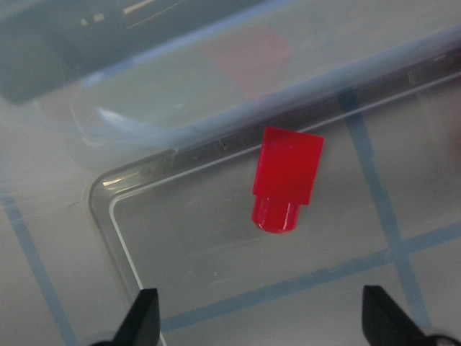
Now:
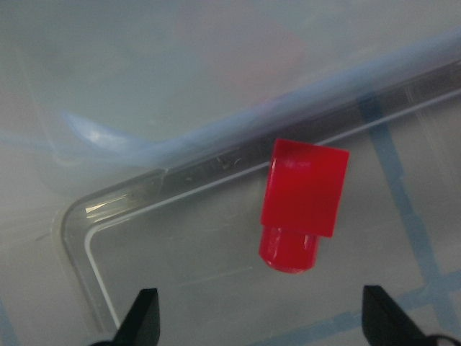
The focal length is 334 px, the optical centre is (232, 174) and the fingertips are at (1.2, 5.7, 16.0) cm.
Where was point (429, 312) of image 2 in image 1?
[392, 270]
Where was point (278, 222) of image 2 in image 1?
[267, 193]
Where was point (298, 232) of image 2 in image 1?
[283, 200]
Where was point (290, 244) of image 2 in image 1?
[276, 210]
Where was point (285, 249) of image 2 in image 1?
[272, 214]
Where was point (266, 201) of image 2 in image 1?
[257, 177]
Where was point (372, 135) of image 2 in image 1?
[348, 122]
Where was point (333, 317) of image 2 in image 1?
[312, 272]
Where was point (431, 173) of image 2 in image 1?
[397, 155]
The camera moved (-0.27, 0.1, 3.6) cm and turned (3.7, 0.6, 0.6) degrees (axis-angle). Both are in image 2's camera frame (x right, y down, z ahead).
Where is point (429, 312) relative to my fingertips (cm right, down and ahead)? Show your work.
Same point in image 1: (392, 270)
Lens distortion: small
Corrected for the turn = (392, 270) rotated by (-3.7, -0.6, -0.6) degrees = (392, 292)
Shift in x = 392 - 429 = -37 px
Pixels from centre = 392 - 232 = 160 px
Depth = (focal length * move right - pixels from centre * move ahead) / shift = (334 * (-0.27) - 160 * 3.6) / (-37) = (-90.18 - 576) / (-37) = -666.18 / (-37) = 18.0 cm
Right of the camera = (x - centre x) * depth / focal length = (429 - 232) * 18.0 / 334 = 10.6 cm
Down from the camera = (y - centre y) * depth / focal length = (312 - 174) * 18.0 / 334 = 7.4 cm
From the fingertips = (right, down, depth) - fingertips = (10.6, 7.4, 18.0) - (1.2, 5.7, 16.0) = (9.4, 1.7, 2.0) cm
Between the fingers? no
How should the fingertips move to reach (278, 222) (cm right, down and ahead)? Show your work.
Same point in image 1: (267, 193)
Lens distortion: small
Corrected for the turn = (267, 193) rotated by (-3.7, -0.6, -0.6) degrees = (264, 214)
Shift in x = 264 - 278 = -14 px
Pixels from centre = 264 - 232 = 32 px
Depth = (focal length * move right - pixels from centre * move ahead) / shift = (334 * (-0.27) - 32 * 3.6) / (-14) = (-90.18 - 115.2) / (-14) = -205.38 / (-14) = 14.7 cm
Right of the camera = (x - centre x) * depth / focal length = (278 - 232) * 14.7 / 334 = 2.0 cm
Down from the camera = (y - centre y) * depth / focal length = (222 - 174) * 14.7 / 334 = 2.1 cm
From the fingertips = (right, down, depth) - fingertips = (2.0, 2.1, 14.7) - (1.2, 5.7, 16.0) = (0.8, -3.6, -1.3) cm
Between the fingers? no
